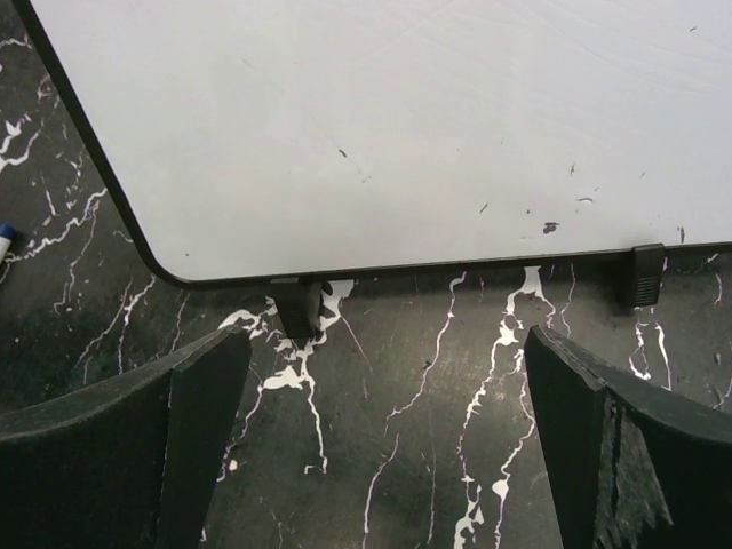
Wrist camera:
Depth reading at the spot at 272,56, in millimeters?
184 mm
the depth at the spot at 121,394, in millimeters?
97 mm
I want to know how far the spot at 419,407 is from the camera. (Unit: millimeters)
230 mm
Depth to the spot at 396,402, please. (Unit: millimeters)
232 mm
Is the spot at 706,350 located more distant from the camera compared to the spot at 312,84? Reply YES or NO.
YES
What is the direct line distance between the spot at 419,407 and the spot at 121,394, in millimeters?
156 mm
Give an estimate of the distance between the spot at 272,56 and the spot at 169,214. (Unit: millimeters)
80 mm
How much distance separates the camera from the spot at 169,214, in millimeters?
218 mm
